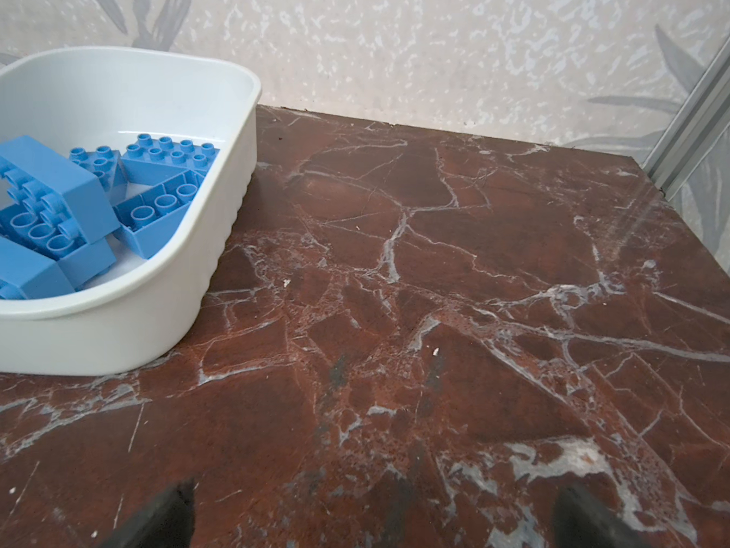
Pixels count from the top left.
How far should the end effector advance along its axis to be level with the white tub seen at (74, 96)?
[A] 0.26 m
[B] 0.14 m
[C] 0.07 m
A
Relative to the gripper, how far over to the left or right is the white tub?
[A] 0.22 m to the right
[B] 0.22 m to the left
B
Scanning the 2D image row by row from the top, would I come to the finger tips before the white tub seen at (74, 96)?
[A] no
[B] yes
A
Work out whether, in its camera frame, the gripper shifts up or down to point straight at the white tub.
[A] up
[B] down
A
